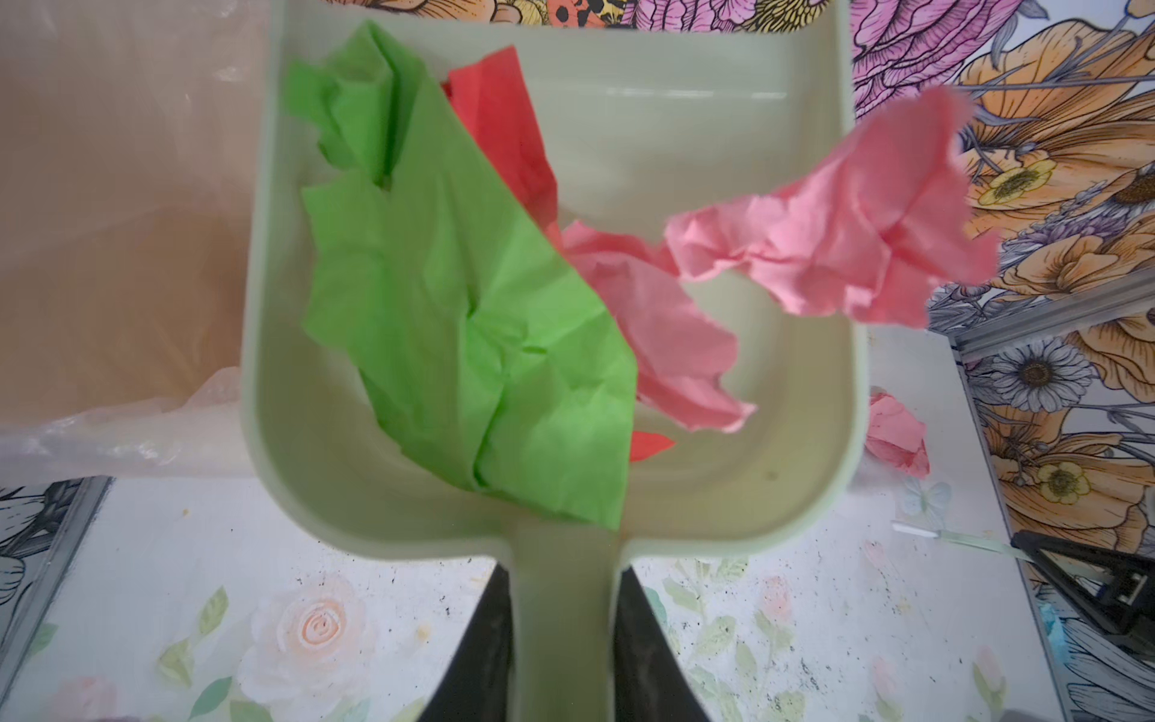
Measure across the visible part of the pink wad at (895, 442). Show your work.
Real span ≈ 7.6 cm
Opposite edges: (885, 462), (911, 414)
Span in pixels = √((911 − 885)² + (462 − 414)²) = 55 px
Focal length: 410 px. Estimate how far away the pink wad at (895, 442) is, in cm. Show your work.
Distance = focal length × real span ÷ span in pixels = 410 × 7.6 ÷ 55 = 56.7 cm
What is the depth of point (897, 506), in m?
0.572
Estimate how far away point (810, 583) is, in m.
0.489
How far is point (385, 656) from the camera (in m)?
0.343
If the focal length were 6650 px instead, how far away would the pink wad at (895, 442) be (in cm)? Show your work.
Distance = focal length × real span ÷ span in pixels = 6650 × 7.6 ÷ 55 = 918.9 cm
